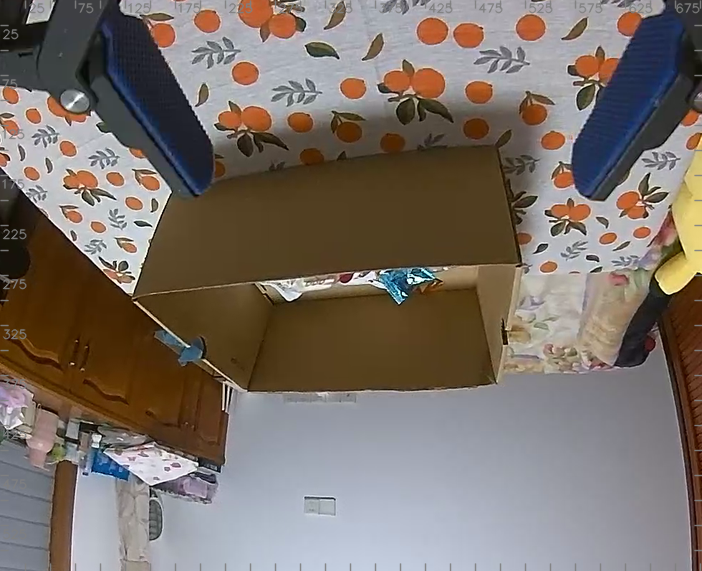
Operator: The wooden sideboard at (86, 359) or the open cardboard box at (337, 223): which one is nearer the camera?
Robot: The nearer one is the open cardboard box.
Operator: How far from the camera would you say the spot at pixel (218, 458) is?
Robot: Approximately 221 centimeters.
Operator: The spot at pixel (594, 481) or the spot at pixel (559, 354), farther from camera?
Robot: The spot at pixel (594, 481) is further away.
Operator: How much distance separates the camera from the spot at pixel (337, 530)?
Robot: Roughly 193 centimeters.
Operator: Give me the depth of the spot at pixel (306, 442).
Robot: The camera is 222 centimeters from the spot at pixel (306, 442).
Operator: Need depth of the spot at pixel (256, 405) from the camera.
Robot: Roughly 242 centimeters.
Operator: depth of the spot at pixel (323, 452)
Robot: It's 217 centimeters away.
